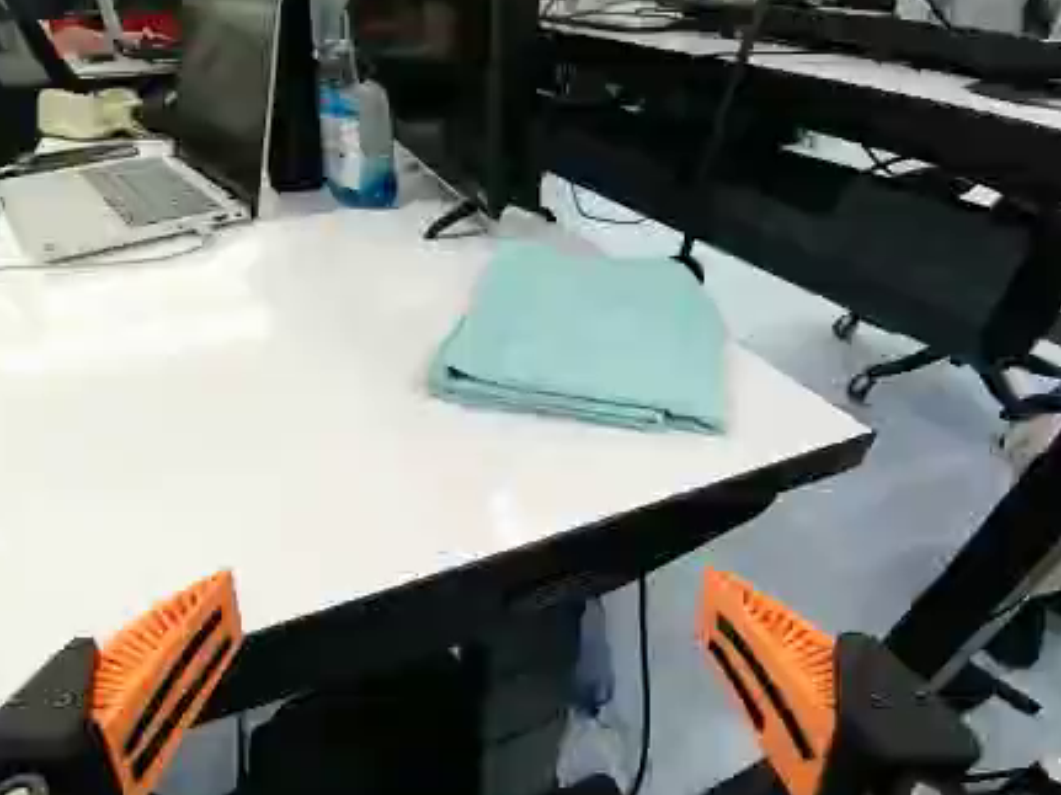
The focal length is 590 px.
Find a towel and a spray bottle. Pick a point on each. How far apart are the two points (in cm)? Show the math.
Towel: pixel (589, 335), depth ≈ 42.7 cm
Spray bottle: pixel (358, 129), depth ≈ 65.0 cm
Offset in the image plane ≈ 34.4 cm
Depth offset = 65.0 - 42.7 = 22.3 cm
Distance = sqrt(offset in the image plane^2 + depth offset^2) = sqrt(34.4^2 + 22.3^2) = 41.0 cm
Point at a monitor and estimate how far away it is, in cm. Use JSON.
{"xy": [446, 50], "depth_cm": 56.7}
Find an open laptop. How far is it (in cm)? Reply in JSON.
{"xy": [146, 190], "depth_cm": 70.5}
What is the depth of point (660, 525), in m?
0.32
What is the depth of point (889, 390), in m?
1.76
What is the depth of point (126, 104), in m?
1.01
